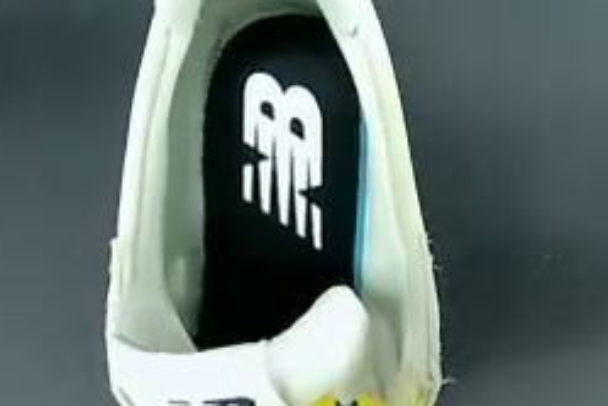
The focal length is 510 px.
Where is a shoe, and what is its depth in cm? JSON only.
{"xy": [269, 262], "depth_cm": 17.9}
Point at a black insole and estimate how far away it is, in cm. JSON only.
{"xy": [284, 123], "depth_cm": 17.2}
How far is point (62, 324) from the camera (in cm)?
20.2
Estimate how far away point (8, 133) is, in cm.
19.4
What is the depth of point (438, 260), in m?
0.22
